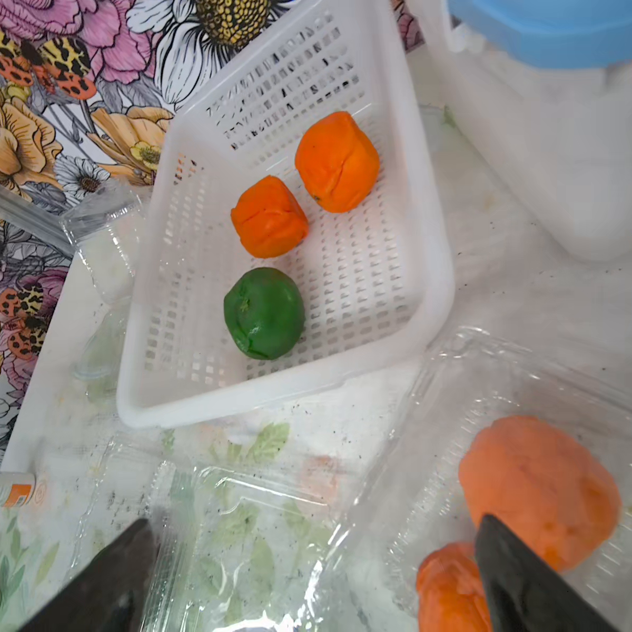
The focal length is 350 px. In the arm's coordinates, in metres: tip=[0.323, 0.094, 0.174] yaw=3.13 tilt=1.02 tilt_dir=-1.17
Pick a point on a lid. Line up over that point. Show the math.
Lid: at (554, 33)
Where the gripper would land: (459, 516)
Error right in the picture ≈ 0.083 m
Error up in the picture ≈ 0.114 m
Picture right, in the arm's axes = (cos(yaw), sin(yaw)) = (cos(3.13), sin(3.13)) = (-1.000, 0.012)
Picture up, in the arm's axes = (-sin(yaw), cos(yaw)) = (-0.012, -1.000)
Move = error right × picture right + error up × picture up = 0.083 × (-1.000, 0.012) + 0.114 × (-0.012, -1.000) = (-0.084, -0.113) m
Target = tip + move = (0.323, 0.094) + (-0.084, -0.113) = (0.239, -0.019) m
Distance to move = √((-0.084)² + (-0.113)²) = 0.141 m
Lined up to begin with (within 0.02 m)? 0.141 ≥ 0.02, so no
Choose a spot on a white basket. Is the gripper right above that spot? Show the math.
White basket: at (372, 273)
Where the gripper would land: (459, 516)
Error right in the picture ≈ -0.044 m
Error up in the picture ≈ 0.180 m
Picture right, in the arm's axes = (cos(yaw), sin(yaw)) = (cos(3.13), sin(3.13)) = (-1.000, 0.012)
Picture up, in the arm's axes = (-sin(yaw), cos(yaw)) = (-0.012, -1.000)
Move = error right × picture right + error up × picture up = -0.044 × (-1.000, 0.012) + 0.180 × (-0.012, -1.000) = (0.042, -0.181) m
Target = tip + move = (0.323, 0.094) + (0.042, -0.181) = (0.365, -0.087) m
Distance to move = √(0.042² + (-0.181)²) = 0.186 m
Lined up (within 0.02 m)? 0.186 ≥ 0.02, so no
